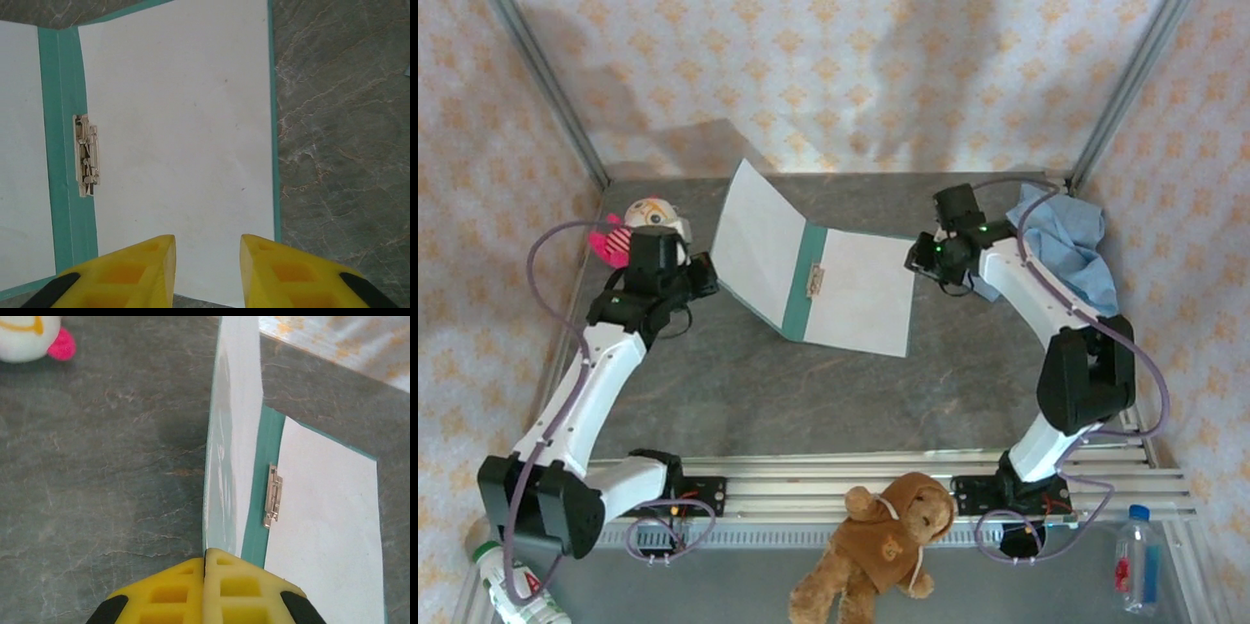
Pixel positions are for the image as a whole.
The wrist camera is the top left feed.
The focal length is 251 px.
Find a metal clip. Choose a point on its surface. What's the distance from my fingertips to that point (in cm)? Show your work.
Where the fingertips would meet: pixel (208, 246), depth ≈ 9.3 cm
Metal clip: pixel (84, 157), depth ≈ 30.0 cm
Forward = object depth − fingertip depth = 30.0 − 9.3 = 20.7 cm
Right of the fingertips ≈ -14.8 cm
Down from the fingertips ≈ -2.9 cm
Total distance = √(forward² + right² + down²) = √(20.7² + (-14.8)² + (-2.9)²) = 25.6 cm
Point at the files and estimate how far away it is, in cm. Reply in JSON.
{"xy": [179, 128], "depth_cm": 24.8}
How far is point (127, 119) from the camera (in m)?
0.27
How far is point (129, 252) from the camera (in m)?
0.07
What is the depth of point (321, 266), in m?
0.07
